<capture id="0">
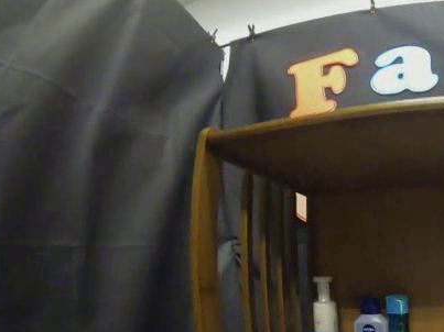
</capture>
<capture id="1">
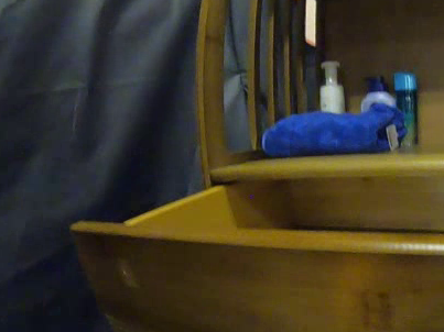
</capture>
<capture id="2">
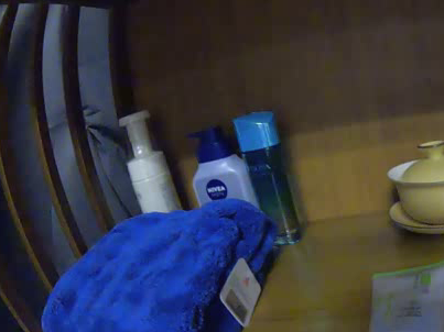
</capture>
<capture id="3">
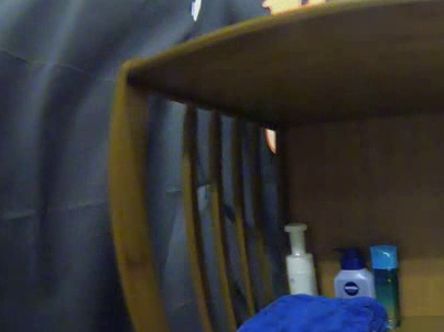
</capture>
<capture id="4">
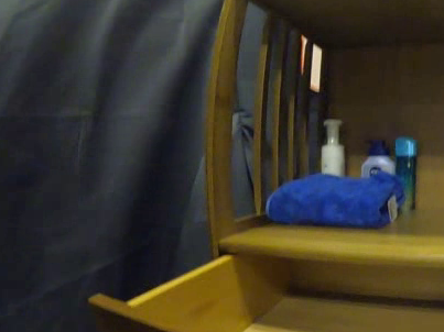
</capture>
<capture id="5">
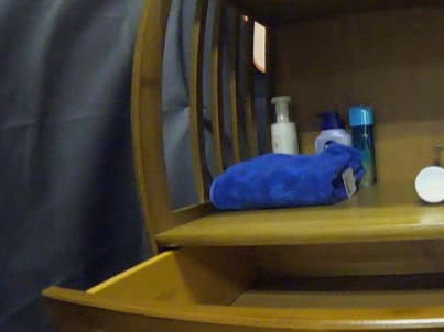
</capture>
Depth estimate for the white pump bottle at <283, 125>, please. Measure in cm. ~61.8 centimetres
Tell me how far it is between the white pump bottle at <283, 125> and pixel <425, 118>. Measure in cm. ~24.6 centimetres
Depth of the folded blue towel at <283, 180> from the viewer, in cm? ~42.0 centimetres
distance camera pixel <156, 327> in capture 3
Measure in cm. ~34.0 centimetres
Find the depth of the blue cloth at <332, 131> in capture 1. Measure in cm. ~49.6 centimetres
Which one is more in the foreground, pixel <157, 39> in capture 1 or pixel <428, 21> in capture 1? Pixel <428, 21> in capture 1
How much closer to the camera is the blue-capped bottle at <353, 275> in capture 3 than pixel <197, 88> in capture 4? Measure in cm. 63.3 centimetres
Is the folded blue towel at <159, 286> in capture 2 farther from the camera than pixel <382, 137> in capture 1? Nope
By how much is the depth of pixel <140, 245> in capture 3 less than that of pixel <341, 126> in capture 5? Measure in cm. 23.0 centimetres
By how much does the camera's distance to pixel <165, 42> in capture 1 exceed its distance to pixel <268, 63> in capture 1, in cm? ~50.0 centimetres
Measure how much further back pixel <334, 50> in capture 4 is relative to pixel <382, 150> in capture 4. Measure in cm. ~12.4 centimetres
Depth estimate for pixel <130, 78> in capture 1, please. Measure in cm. ~106.7 centimetres
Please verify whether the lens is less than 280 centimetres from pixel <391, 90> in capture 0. Yep
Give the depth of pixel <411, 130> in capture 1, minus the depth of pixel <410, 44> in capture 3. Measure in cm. 28.5 centimetres
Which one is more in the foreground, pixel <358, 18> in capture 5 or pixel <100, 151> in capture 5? Pixel <358, 18> in capture 5
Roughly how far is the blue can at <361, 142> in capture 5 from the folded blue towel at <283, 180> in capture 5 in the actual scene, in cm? ~20.8 centimetres
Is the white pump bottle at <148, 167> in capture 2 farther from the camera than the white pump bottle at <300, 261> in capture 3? Nope
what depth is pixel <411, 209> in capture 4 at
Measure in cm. ~55.6 centimetres
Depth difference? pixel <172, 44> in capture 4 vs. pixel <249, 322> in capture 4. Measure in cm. ~64.6 centimetres
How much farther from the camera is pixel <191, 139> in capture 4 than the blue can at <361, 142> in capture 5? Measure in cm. 54.4 centimetres
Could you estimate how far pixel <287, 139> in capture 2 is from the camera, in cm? ~39.7 centimetres
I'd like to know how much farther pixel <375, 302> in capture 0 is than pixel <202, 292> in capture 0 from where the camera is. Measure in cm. ~12.4 centimetres
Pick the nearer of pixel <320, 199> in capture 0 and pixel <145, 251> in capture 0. Pixel <320, 199> in capture 0
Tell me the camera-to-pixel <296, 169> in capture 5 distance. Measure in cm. ~42.5 centimetres
